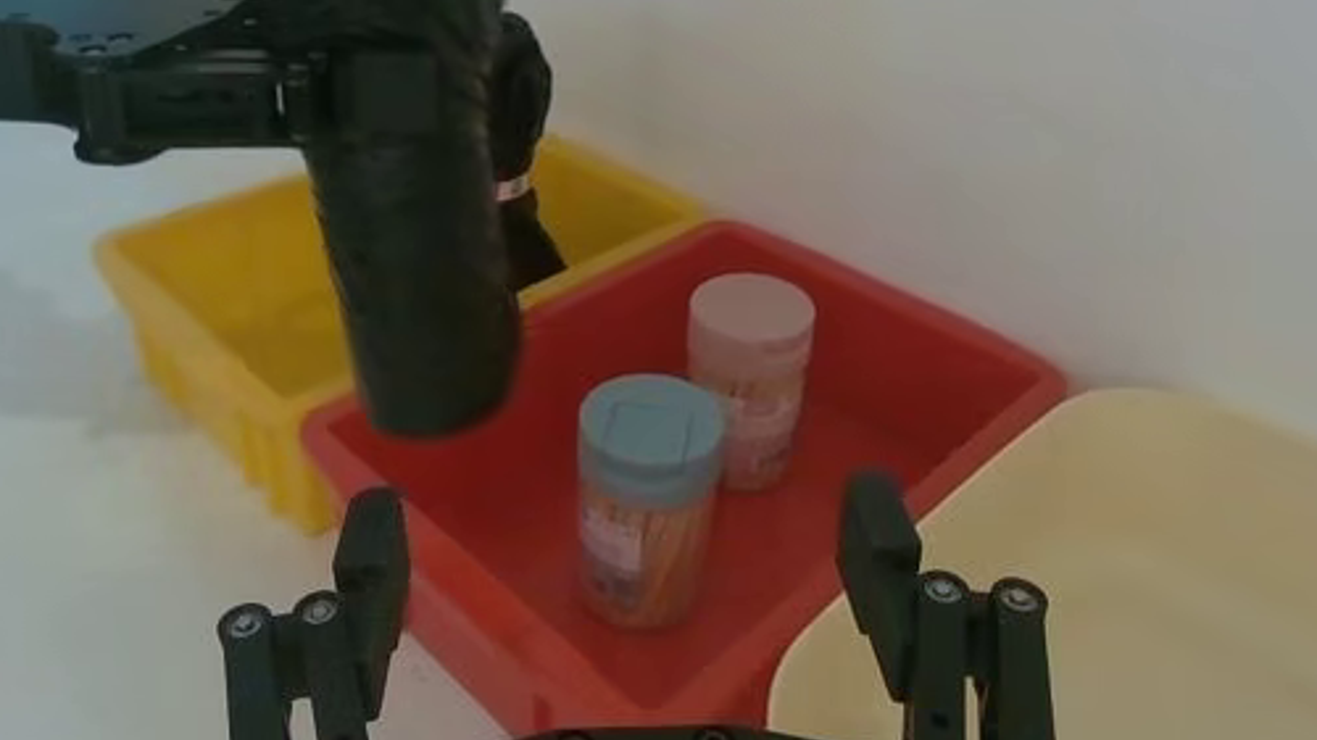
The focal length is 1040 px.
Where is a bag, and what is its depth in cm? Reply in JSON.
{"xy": [425, 283], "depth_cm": 26.3}
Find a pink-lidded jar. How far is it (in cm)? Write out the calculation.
Location: (749, 351)
Edges: (752, 275), (752, 488)
Apparent size = 488 − 275 = 213 px
Actual size ≈ 8.8 cm
Distance = focal length × actual size ÷ apparent size = 1040 × 8.8 ÷ 213 = 43.0 cm
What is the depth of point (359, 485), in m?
0.336
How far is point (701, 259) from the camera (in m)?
0.483
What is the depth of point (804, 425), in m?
0.464
